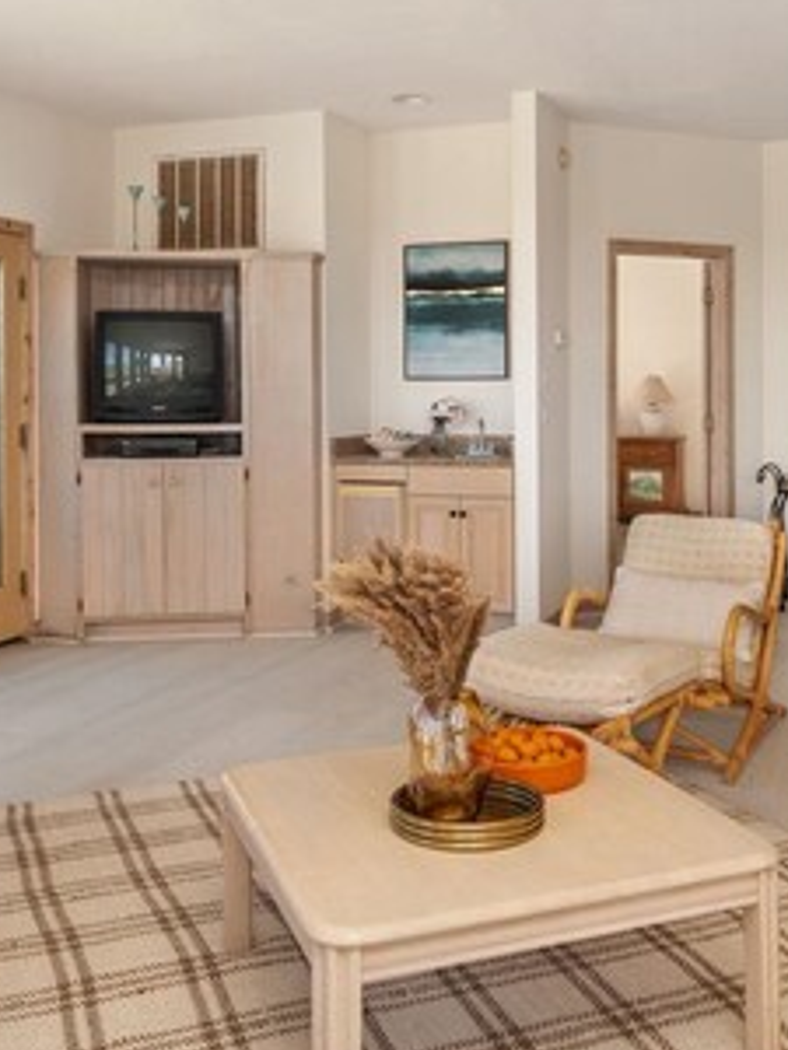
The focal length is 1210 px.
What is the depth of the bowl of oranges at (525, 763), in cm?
259.8
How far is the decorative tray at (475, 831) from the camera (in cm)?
228.3
